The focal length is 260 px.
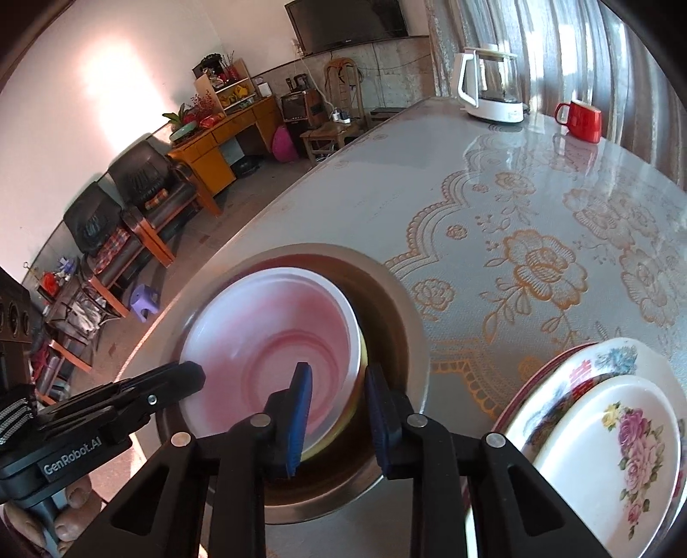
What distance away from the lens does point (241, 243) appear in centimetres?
30.0

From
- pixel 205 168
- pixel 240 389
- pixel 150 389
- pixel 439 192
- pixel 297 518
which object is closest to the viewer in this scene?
pixel 297 518

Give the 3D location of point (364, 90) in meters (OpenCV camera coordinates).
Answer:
(0.224, -1.649, 1.589)

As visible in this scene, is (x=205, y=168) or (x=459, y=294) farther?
(x=205, y=168)

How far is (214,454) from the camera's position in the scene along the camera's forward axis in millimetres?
63

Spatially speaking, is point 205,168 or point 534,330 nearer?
point 534,330

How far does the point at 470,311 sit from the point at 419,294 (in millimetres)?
42

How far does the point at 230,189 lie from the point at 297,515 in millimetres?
2920

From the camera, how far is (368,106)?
169.0cm

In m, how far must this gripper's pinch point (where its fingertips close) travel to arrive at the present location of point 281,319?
0.057

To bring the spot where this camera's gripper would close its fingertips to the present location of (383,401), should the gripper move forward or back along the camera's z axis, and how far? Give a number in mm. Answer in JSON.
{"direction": "back", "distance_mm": 45}

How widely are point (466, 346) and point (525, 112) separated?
614 mm

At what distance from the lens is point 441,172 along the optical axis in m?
0.287

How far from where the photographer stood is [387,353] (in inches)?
5.09

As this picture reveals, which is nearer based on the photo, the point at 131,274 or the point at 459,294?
the point at 459,294

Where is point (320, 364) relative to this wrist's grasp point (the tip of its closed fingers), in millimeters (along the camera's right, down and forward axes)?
(-11, 2, 26)

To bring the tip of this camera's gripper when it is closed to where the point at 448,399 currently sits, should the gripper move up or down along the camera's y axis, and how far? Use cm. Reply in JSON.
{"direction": "down", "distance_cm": 2.5}

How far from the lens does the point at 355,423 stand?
0.361 feet

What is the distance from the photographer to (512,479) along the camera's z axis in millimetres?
48

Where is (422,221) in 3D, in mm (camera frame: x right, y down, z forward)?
(85, -77, 242)

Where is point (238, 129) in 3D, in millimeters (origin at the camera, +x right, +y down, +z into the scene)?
(-943, -1650, 2045)

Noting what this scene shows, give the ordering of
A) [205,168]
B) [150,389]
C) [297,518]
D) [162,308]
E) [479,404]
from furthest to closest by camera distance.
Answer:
[205,168] → [162,308] → [479,404] → [150,389] → [297,518]

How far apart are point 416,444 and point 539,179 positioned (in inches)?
14.07

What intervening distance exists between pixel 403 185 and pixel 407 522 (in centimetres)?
32.2

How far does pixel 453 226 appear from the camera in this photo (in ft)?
0.745

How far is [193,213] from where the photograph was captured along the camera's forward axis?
2.331 meters

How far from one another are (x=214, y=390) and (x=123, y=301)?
2.637 meters
